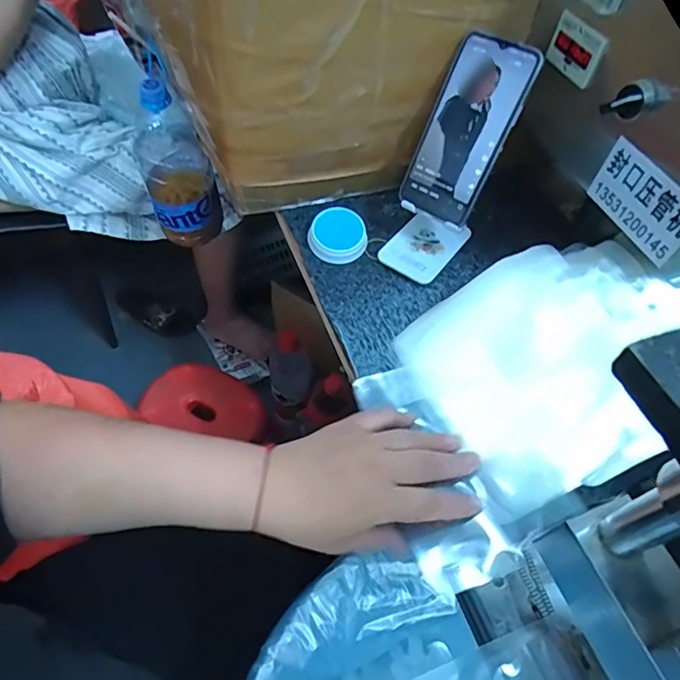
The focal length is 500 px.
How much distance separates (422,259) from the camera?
1.740 ft

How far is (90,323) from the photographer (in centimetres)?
118.9

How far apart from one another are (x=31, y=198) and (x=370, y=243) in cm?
65.8

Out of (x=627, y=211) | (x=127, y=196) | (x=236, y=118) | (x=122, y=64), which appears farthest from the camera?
(x=122, y=64)

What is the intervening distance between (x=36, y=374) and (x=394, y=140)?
47.5 centimetres

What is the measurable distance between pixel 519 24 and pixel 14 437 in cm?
54.8

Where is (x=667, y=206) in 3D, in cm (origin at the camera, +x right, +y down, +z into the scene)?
(26.1, -10.7, 39.9)

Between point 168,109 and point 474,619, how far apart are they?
2.112ft

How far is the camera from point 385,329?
1.604 feet

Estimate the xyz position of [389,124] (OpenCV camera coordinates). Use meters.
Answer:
(0.051, -0.222, 0.516)

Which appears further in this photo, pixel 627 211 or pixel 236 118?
pixel 236 118

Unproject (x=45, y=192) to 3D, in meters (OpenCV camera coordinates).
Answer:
(-0.498, -0.249, 0.844)

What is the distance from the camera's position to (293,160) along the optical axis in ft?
1.72

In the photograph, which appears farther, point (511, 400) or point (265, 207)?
point (265, 207)

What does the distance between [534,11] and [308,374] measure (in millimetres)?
691

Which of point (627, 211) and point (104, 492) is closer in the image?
point (104, 492)

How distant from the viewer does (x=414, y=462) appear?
38.4cm

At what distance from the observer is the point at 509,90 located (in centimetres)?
44.5

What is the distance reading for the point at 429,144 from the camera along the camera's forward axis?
488 millimetres

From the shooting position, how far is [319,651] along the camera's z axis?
0.48m

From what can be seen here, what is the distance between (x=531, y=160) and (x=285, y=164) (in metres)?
0.29

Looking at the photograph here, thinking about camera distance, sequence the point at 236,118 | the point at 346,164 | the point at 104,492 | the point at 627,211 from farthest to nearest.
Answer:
the point at 346,164, the point at 236,118, the point at 627,211, the point at 104,492

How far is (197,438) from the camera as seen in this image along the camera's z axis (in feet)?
1.24
